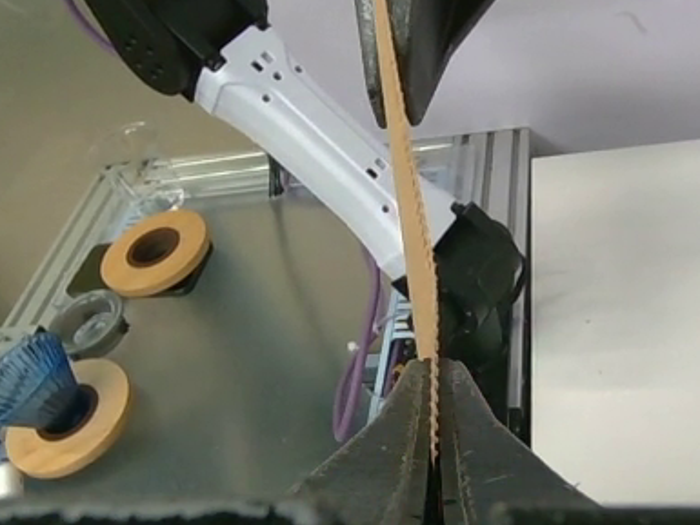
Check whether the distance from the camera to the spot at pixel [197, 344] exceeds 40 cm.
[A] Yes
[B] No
A

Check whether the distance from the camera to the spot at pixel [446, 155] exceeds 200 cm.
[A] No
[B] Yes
A

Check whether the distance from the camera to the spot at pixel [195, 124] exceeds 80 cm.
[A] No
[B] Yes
B

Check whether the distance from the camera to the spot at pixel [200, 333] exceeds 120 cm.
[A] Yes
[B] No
B

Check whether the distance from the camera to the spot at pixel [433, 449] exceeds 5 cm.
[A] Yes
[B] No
A

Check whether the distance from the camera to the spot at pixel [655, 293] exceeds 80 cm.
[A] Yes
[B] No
B

